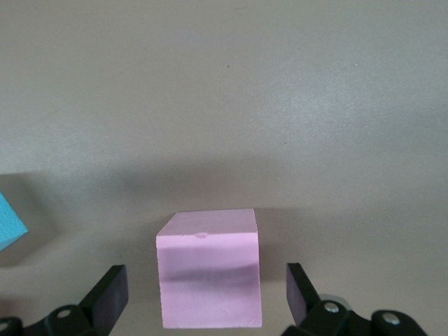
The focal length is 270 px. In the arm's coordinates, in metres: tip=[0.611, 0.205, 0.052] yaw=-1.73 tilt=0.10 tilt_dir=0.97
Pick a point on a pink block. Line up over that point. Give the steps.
Pink block: at (207, 266)
Going straight down, the gripper lands at: (208, 267)
Offset right in the image ≈ 0.000 m
Offset up in the image ≈ 0.002 m
Image right, in the arm's axes = (cos(yaw), sin(yaw)) = (cos(-1.73), sin(-1.73)) = (-0.159, -0.987)
Image up, in the arm's axes = (-sin(yaw), cos(yaw)) = (0.987, -0.159)
Move = offset right × image right + offset up × image up = 0.000 × (-0.159, -0.987) + 0.002 × (0.987, -0.159) = (0.002, 0.000) m
Target = tip + move = (0.611, 0.205) + (0.002, 0.000) = (0.613, 0.205) m
Distance to move = √(0.002² + 0.000²) = 0.002 m
Lined up before the move (within 0.02 m)? 0.002 < 0.02, so yes
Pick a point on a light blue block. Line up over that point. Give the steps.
Light blue block: at (10, 223)
Going straight down, the gripper lands at: (208, 267)
Offset right in the image ≈ -0.171 m
Offset up in the image ≈ 0.013 m
Image right, in the arm's axes = (cos(yaw), sin(yaw)) = (cos(-1.73), sin(-1.73)) = (-0.159, -0.987)
Image up, in the arm's axes = (-sin(yaw), cos(yaw)) = (0.987, -0.159)
Move = offset right × image right + offset up × image up = -0.171 × (-0.159, -0.987) + 0.013 × (0.987, -0.159) = (0.040, 0.167) m
Target = tip + move = (0.611, 0.205) + (0.040, 0.167) = (0.651, 0.372) m
Distance to move = √(0.040² + 0.167²) = 0.172 m
Lined up before the move (within 0.02 m)? 0.172 ≥ 0.02, so no
